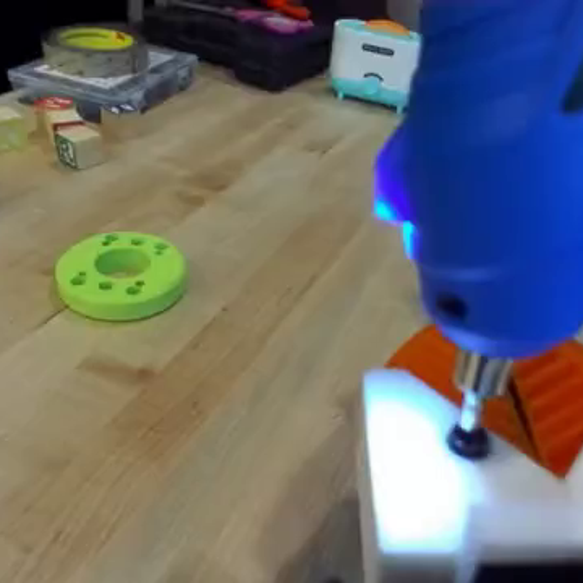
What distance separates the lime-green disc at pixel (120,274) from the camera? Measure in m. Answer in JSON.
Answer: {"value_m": 0.438}
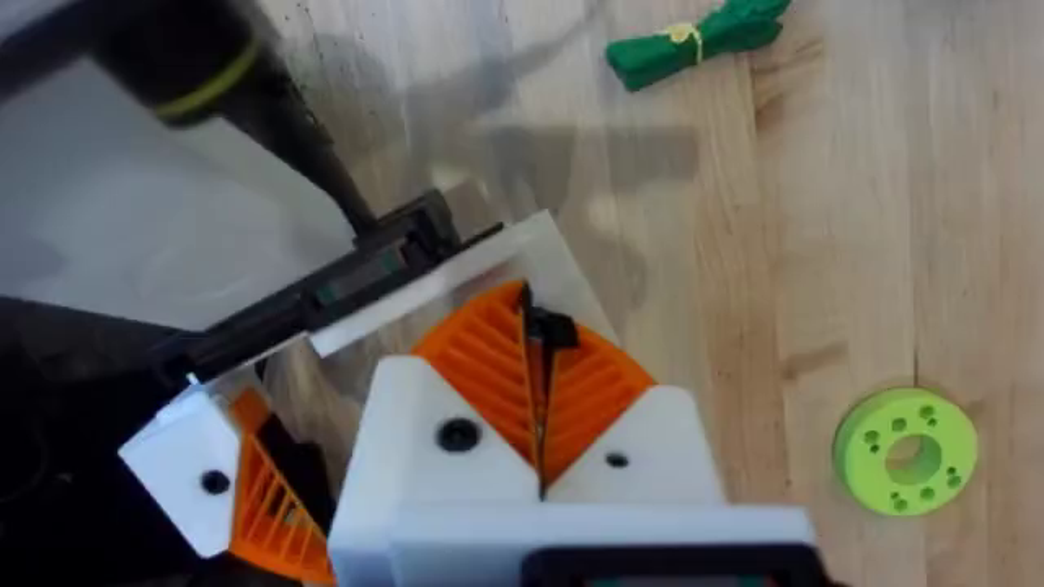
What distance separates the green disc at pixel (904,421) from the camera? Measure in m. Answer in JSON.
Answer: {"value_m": 0.391}
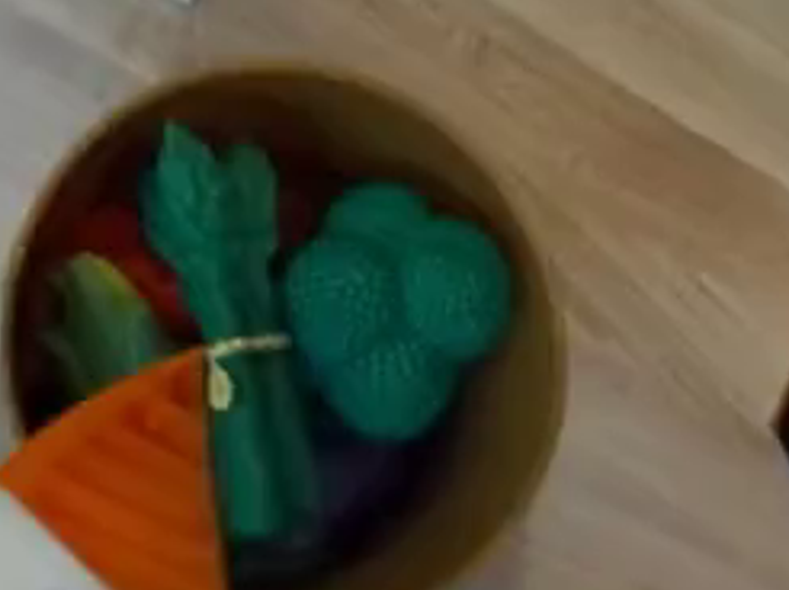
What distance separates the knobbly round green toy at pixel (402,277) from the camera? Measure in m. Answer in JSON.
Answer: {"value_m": 0.283}
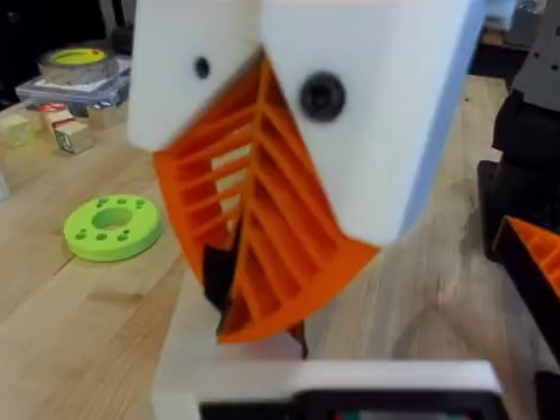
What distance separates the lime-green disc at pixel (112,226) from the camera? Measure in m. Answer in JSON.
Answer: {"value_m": 0.433}
